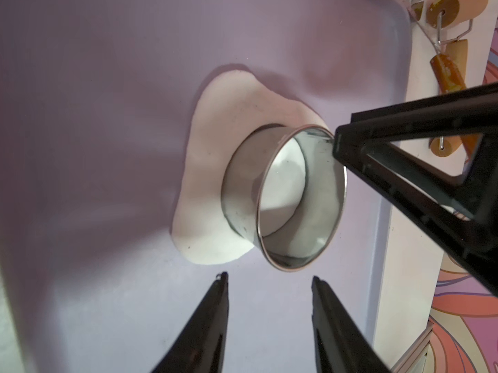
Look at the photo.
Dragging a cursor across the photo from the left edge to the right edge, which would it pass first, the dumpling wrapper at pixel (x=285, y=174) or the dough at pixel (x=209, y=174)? the dough
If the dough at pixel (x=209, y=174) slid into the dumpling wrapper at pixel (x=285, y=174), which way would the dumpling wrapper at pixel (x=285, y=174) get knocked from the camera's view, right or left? right
